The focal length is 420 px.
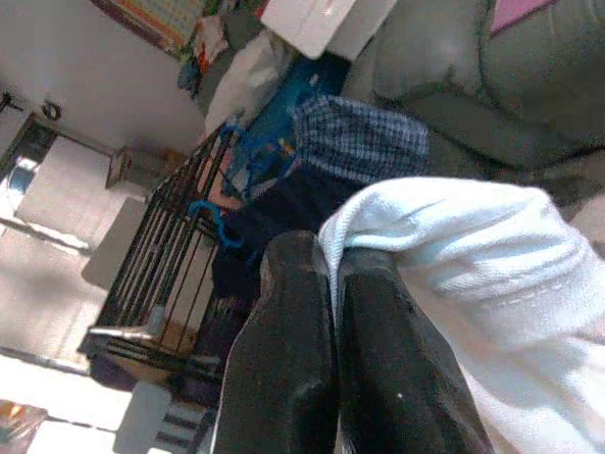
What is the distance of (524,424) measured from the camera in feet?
0.369

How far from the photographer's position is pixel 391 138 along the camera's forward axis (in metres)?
0.907

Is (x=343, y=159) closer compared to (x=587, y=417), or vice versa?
(x=587, y=417)

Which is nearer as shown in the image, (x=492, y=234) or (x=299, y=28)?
(x=492, y=234)

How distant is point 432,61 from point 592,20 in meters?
0.273

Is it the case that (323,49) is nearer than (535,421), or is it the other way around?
(535,421)

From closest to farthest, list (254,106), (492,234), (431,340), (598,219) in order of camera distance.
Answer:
1. (431,340)
2. (492,234)
3. (598,219)
4. (254,106)

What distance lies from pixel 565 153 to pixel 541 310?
3.392 ft

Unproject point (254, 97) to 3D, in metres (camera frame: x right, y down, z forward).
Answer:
(-0.150, -0.403, 1.271)

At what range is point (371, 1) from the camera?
3.418 ft

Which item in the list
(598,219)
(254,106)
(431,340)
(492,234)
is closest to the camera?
(431,340)

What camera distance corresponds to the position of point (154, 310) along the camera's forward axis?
77.5 centimetres

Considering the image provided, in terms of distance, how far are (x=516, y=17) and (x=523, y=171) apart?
17.34 inches

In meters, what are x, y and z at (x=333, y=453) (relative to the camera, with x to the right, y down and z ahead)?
(0.005, 0.037, 0.066)

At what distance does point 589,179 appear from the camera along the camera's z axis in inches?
37.53

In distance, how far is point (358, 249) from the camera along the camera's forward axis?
3.30 inches

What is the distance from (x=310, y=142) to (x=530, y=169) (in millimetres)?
590

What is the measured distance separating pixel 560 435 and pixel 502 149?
39.44 inches

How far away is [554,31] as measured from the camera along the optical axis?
724mm

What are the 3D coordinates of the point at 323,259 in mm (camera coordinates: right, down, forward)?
(4, 6, 82)

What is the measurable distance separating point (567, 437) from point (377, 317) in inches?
3.38

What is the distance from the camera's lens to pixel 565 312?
101 millimetres

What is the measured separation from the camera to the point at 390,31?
99.6 centimetres
